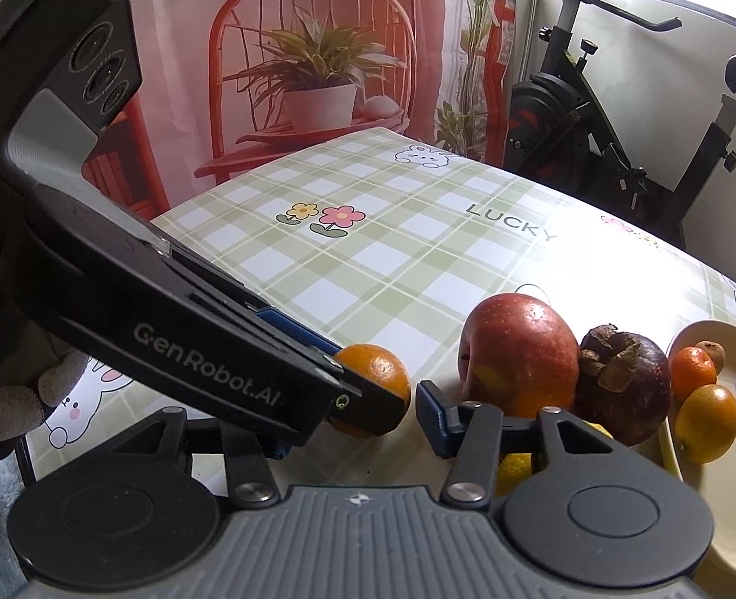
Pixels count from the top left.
Q: Estimate the distance from the camera to pixel column 360, row 422. Use cm. Roughly is fine.
A: 13
Q: What's the distance to pixel column 631, row 327 from the camera position (cm)? Roughly is fine.
A: 22
Q: Find the distance between pixel column 387, row 35 and the camera. Use cm. Roughly is fine.
A: 57
Q: If you measured from the camera, how much farther would pixel column 206, row 161 be than pixel column 212, row 275 (cm)? Roughly is fine.
A: 41
Q: Report the depth value at pixel column 456, row 343. Use cm. Roughly is fine.
A: 21
